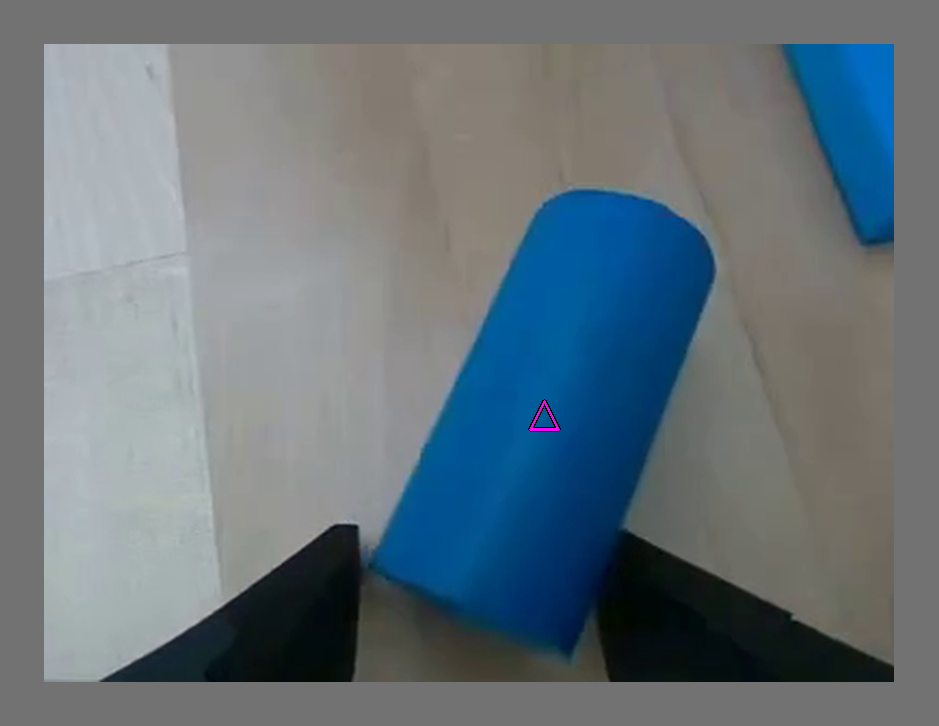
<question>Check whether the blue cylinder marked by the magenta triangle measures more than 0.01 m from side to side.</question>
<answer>yep</answer>
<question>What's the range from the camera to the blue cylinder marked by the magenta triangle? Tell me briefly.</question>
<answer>Somewhere near 0.087 m.</answer>
